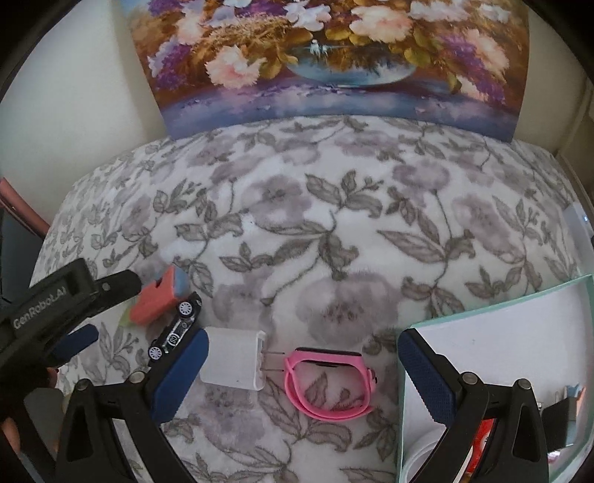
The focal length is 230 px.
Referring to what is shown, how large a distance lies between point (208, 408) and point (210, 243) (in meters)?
0.147

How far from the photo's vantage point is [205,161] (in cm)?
26.3

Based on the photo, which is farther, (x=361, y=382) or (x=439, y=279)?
(x=439, y=279)

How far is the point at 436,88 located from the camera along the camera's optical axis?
0.647ft

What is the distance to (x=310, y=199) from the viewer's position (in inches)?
8.15

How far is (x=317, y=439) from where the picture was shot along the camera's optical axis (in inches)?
4.90

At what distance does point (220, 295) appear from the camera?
0.592ft

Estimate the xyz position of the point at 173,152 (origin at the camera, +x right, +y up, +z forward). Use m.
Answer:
(-0.204, 0.174, 0.294)

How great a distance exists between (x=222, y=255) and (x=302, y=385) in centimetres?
12.8

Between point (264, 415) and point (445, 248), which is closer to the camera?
point (264, 415)

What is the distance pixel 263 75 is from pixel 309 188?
186mm

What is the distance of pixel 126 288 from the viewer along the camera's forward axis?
111 mm

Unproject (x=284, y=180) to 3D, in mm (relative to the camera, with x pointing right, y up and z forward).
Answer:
(-17, 84, 223)

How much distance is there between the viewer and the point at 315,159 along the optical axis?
0.230 m

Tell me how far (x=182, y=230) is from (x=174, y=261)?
3.7cm

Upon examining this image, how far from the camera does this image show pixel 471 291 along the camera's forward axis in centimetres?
14.9

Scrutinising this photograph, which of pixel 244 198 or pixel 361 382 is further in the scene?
pixel 244 198

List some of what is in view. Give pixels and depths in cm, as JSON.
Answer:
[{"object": "floral blanket", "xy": [334, 230], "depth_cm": 18.9}, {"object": "mint-edged tray", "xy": [489, 347], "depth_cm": 12.5}, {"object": "pink wristband", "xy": [328, 382], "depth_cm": 14.2}, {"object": "white charger plug", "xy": [234, 360], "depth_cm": 13.3}]
